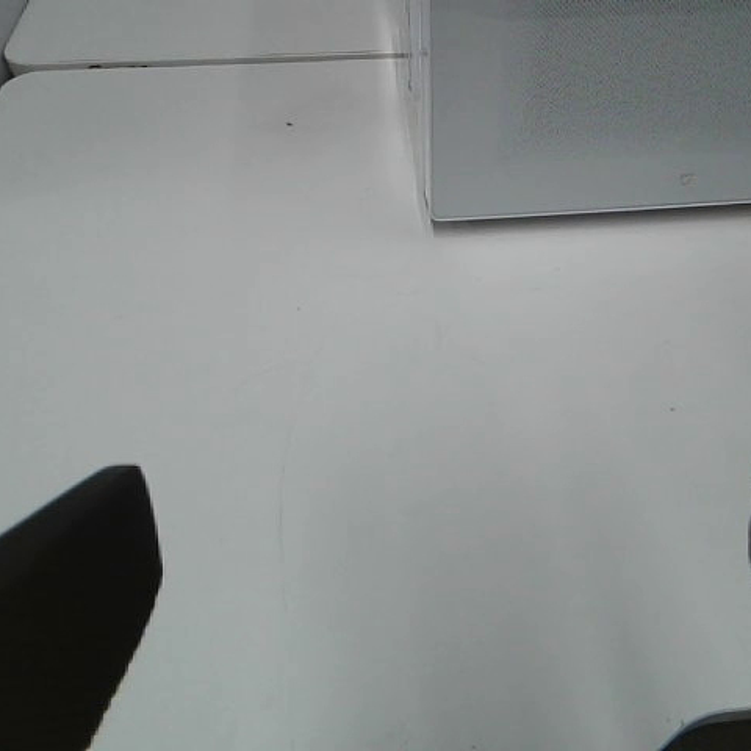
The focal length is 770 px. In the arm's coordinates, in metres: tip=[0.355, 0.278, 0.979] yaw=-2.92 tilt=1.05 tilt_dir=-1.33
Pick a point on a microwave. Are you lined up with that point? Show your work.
Microwave: pixel (556, 105)
Where the gripper would land if it went straight down: below the picture
Error right in the picture ≈ 0.061 m
Error up in the picture ≈ 0.367 m
Picture right, in the arm's axes = (cos(yaw), sin(yaw)) = (cos(-2.92), sin(-2.92)) = (-0.976, -0.220)
Picture up, in the arm's axes = (-sin(yaw), cos(yaw)) = (0.220, -0.976)
Move = error right × picture right + error up × picture up = 0.061 × (-0.976, -0.220) + 0.367 × (0.220, -0.976) = (0.021, -0.372) m
Target = tip + move = (0.355, 0.278) + (0.021, -0.372) = (0.376, -0.094) m
Distance to move = √(0.021² + (-0.372)²) = 0.373 m
Lined up (within 0.02 m)? 0.373 ≥ 0.02, so no
